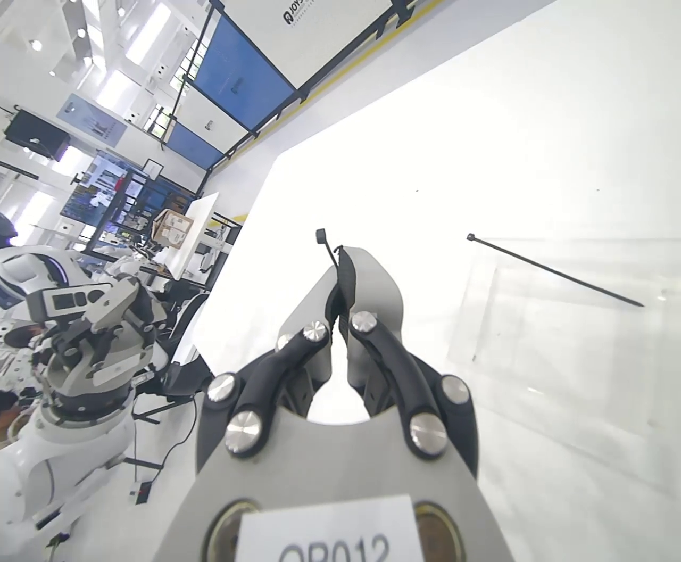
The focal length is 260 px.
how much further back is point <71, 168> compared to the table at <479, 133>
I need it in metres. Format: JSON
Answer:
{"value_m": 3.46}
